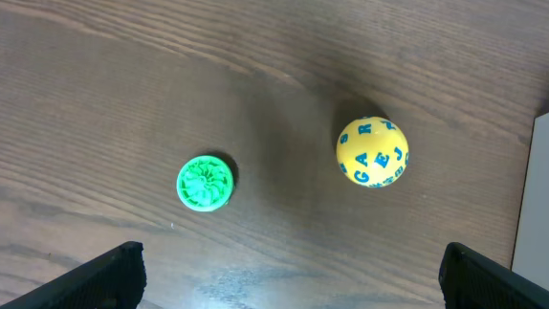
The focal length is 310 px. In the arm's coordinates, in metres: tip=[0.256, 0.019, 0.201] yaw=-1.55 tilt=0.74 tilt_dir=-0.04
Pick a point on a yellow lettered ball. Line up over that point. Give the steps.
Yellow lettered ball: at (372, 141)
Going straight down, the gripper lands at: (275, 246)
Error right in the picture ≈ 0.080 m
Error up in the picture ≈ 0.087 m
Picture right, in the arm's axes = (cos(yaw), sin(yaw)) = (cos(-1.55), sin(-1.55)) = (0.021, -1.000)
Picture up, in the arm's axes = (-sin(yaw), cos(yaw)) = (1.000, 0.021)
Move = error right * picture right + error up * picture up = 0.080 * (0.021, -1.000) + 0.087 * (1.000, 0.021) = (0.089, -0.078) m
Goal = tip + move = (0.256, 0.019) + (0.089, -0.078) = (0.345, -0.059) m
Distance to move = sqrt(0.089^2 + (-0.078)^2) = 0.118 m
Lined up to begin with (within 0.02 m)? 0.118 >= 0.02, so no
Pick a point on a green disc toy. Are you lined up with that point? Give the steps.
Green disc toy: at (204, 186)
Going straight down, the gripper lands at: (275, 246)
Error right in the picture ≈ -0.067 m
Error up in the picture ≈ 0.053 m
Picture right, in the arm's axes = (cos(yaw), sin(yaw)) = (cos(-1.55), sin(-1.55)) = (0.021, -1.000)
Picture up, in the arm's axes = (-sin(yaw), cos(yaw)) = (1.000, 0.021)
Move = error right * picture right + error up * picture up = -0.067 * (0.021, -1.000) + 0.053 * (1.000, 0.021) = (0.052, 0.068) m
Goal = tip + move = (0.256, 0.019) + (0.052, 0.068) = (0.308, 0.087) m
Distance to move = sqrt(0.052^2 + 0.068^2) = 0.086 m
Lined up (within 0.02 m)? 0.086 >= 0.02, so no
